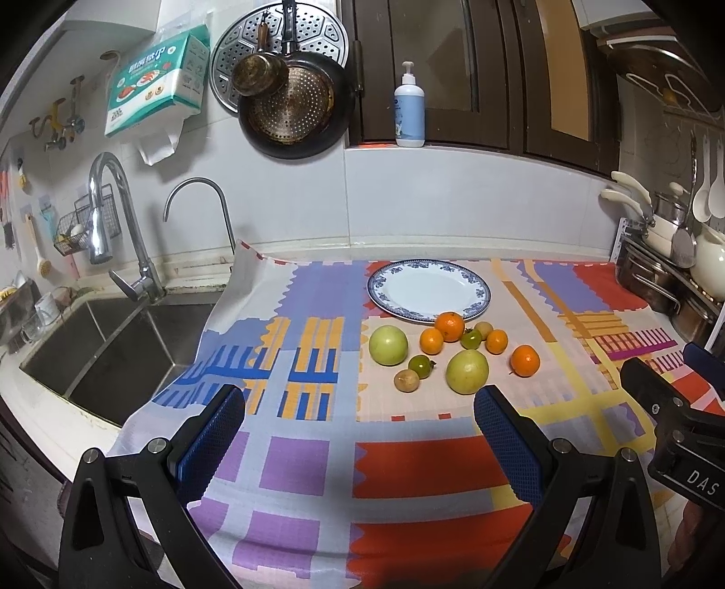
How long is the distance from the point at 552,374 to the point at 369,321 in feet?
0.926

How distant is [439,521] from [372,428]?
0.120 metres

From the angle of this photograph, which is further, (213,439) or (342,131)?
(342,131)

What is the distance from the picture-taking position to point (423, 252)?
57.4cm

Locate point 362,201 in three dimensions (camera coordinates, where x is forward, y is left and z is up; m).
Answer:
(0.536, -0.006, 0.215)

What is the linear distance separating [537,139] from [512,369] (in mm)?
551

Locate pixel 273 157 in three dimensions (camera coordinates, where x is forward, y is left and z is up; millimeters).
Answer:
(487, 175, 304)

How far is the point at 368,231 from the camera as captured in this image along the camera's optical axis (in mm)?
572

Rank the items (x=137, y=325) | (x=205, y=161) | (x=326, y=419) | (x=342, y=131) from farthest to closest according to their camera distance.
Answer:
(x=137, y=325), (x=205, y=161), (x=342, y=131), (x=326, y=419)

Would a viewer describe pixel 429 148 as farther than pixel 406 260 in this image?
No

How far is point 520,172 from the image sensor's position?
46.9cm

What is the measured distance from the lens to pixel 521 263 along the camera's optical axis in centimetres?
55.6

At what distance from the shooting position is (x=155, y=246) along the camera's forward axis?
0.598 metres

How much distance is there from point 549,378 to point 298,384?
32.5cm

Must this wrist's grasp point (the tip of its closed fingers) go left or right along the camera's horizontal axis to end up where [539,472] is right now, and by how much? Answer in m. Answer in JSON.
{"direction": "right", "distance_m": 0.049}

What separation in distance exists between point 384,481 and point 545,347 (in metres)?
0.301

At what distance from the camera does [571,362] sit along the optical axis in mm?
312

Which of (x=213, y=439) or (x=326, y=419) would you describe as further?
(x=326, y=419)

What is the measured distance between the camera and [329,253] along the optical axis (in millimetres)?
587

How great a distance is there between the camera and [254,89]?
1.119 feet

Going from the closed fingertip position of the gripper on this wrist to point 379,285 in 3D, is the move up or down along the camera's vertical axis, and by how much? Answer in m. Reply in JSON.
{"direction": "up", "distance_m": 0.075}

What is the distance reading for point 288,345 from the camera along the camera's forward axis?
38.7cm

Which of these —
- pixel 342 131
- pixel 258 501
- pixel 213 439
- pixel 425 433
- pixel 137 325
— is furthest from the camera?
pixel 137 325

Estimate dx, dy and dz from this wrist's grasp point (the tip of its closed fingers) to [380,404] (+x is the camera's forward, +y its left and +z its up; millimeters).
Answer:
(164, -24, -72)

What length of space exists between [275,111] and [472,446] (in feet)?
1.914

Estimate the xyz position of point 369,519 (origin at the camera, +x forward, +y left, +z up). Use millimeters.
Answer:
(185, -8, -178)

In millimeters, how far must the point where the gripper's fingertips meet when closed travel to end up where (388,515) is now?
154
